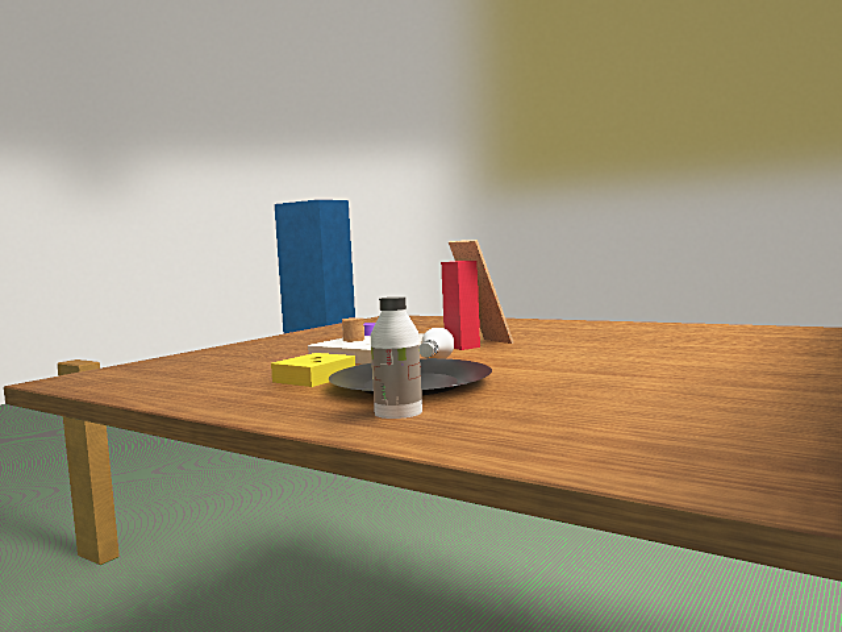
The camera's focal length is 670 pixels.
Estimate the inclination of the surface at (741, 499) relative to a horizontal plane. Around 0 deg
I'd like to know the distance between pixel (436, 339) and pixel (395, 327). Around 0.327 m
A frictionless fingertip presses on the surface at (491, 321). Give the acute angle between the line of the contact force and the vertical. Around 68 deg
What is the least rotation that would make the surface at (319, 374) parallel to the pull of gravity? Around 0 deg
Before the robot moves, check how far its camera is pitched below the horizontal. Around 6 deg
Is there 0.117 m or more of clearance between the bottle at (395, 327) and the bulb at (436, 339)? Yes
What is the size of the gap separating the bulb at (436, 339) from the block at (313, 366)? Around 0.101 m
